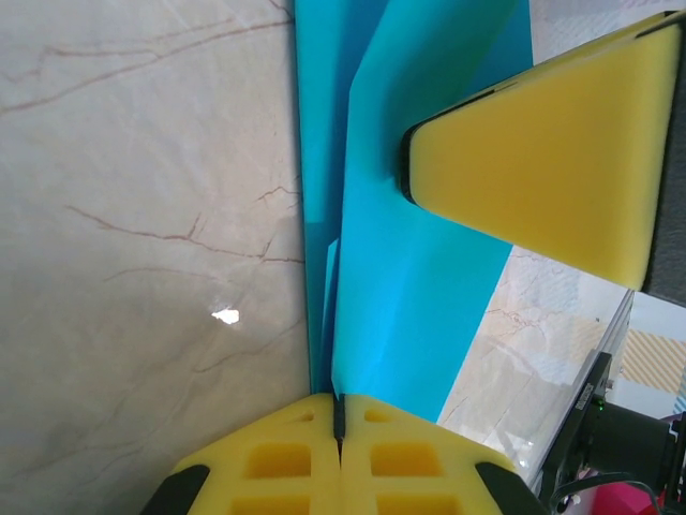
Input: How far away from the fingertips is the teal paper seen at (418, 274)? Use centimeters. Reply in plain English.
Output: From the fingertips, the distance to the teal paper seen at (418, 274) comes to 4.2 cm.
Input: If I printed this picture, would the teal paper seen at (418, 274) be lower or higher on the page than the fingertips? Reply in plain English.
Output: The teal paper seen at (418, 274) is higher in the picture.
